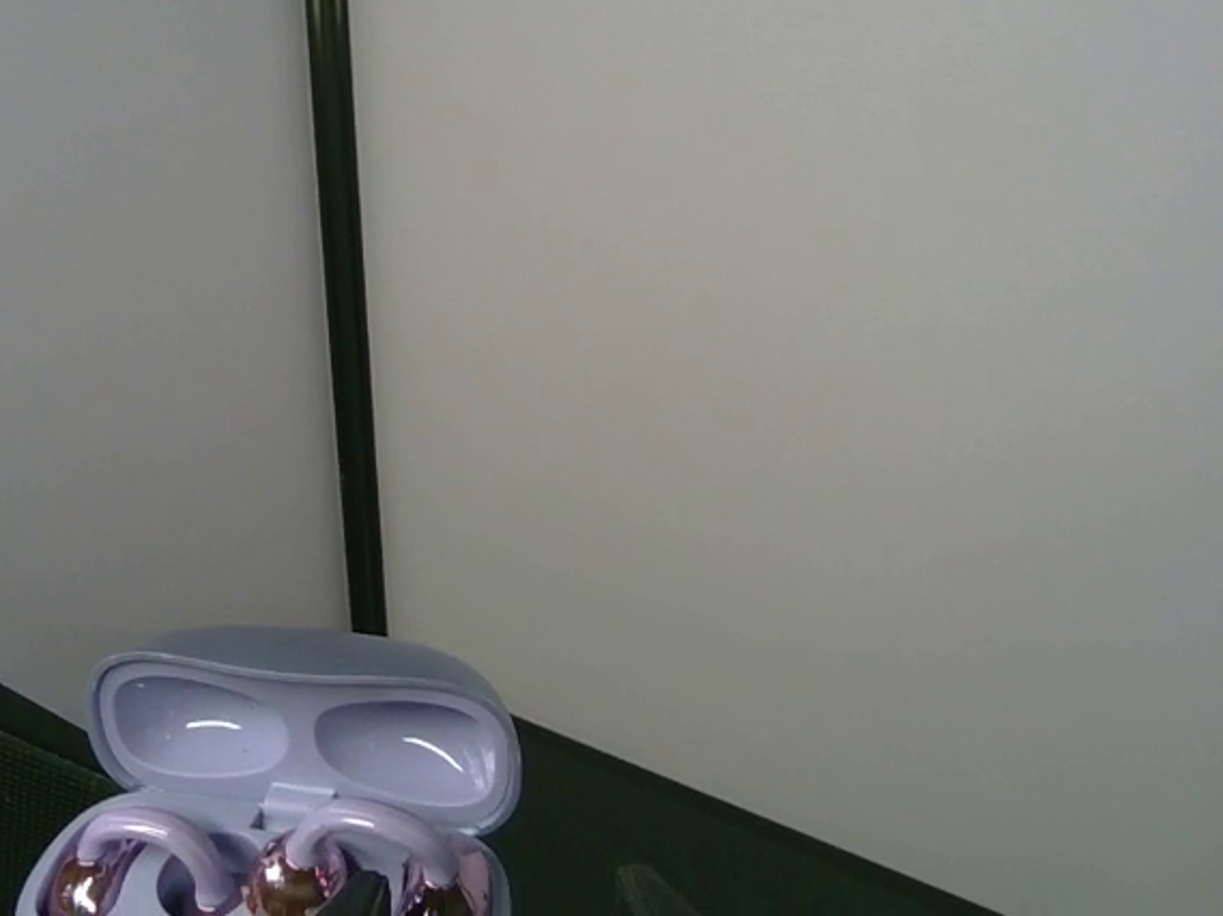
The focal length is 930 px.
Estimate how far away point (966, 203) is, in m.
0.59
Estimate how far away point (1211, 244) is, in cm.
52.1
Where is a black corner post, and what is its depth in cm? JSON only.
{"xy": [364, 540], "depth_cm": 99.8}
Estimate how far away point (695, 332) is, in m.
0.72
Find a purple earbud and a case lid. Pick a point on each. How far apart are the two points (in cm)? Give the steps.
Purple earbud: at (123, 831), depth ~ 12.2 cm
Case lid: at (256, 712), depth ~ 13.1 cm
Offset in the image plane ~ 2.0 cm
Depth offset = 13.1 - 12.2 = 0.9 cm
Straight-line distance = sqrt(offset in the image plane**2 + depth offset**2) = sqrt(2.0**2 + 0.9**2) = 2.2 cm
